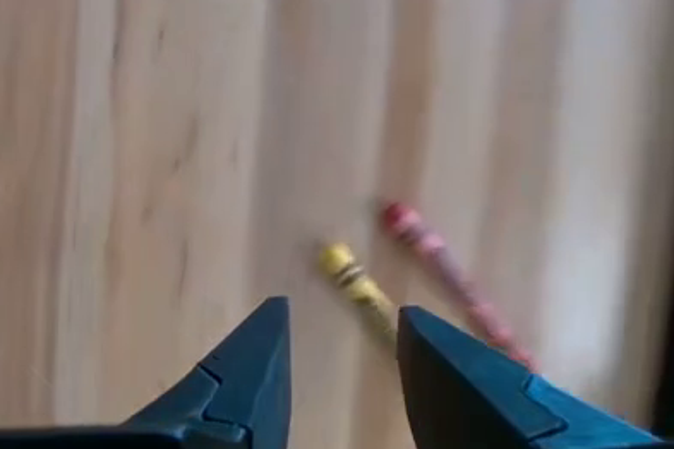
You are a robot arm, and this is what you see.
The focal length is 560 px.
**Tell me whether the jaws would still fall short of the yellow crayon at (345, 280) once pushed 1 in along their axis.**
Yes

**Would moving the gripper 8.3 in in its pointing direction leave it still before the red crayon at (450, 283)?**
No

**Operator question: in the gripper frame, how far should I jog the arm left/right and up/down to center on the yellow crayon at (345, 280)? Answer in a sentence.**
It's 0.2 in right and 1.2 in down in the gripper's frame.

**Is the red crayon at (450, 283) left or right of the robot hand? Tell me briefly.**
My answer: right.

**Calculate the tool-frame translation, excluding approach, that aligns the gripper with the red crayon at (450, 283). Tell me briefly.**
Go 1.8 in right and 1.5 in down.

